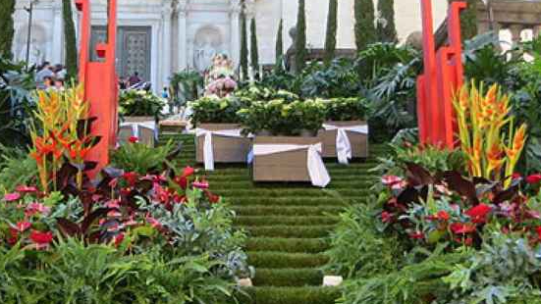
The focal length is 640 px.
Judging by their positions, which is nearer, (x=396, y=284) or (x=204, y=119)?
(x=396, y=284)

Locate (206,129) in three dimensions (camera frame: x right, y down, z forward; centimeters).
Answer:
(-87, -30, 865)

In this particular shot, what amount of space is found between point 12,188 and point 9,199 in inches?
34.9

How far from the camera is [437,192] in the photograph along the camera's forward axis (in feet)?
15.4

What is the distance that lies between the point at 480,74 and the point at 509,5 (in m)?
2.41

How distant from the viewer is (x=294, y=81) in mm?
12418

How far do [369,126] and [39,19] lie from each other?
57.2 feet

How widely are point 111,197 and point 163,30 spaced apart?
65.7 feet

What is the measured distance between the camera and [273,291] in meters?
4.28

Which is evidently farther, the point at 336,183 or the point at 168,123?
the point at 168,123

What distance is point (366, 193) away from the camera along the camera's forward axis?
7040mm

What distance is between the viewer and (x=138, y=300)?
3571 mm

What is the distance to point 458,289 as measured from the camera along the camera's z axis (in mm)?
3904

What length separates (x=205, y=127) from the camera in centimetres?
868

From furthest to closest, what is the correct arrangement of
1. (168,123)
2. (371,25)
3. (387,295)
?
(371,25)
(168,123)
(387,295)

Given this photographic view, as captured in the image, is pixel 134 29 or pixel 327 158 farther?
pixel 134 29

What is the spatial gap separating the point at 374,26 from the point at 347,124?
7.72 metres

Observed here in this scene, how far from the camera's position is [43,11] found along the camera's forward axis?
23.6m

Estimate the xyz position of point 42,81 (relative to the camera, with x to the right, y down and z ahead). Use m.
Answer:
(-3.21, -0.99, 8.83)

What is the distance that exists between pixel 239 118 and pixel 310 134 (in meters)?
1.24

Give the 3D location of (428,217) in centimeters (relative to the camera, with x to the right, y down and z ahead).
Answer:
(105, 43, 430)

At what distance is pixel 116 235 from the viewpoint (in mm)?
4051

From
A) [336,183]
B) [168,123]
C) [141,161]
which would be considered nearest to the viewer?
[141,161]
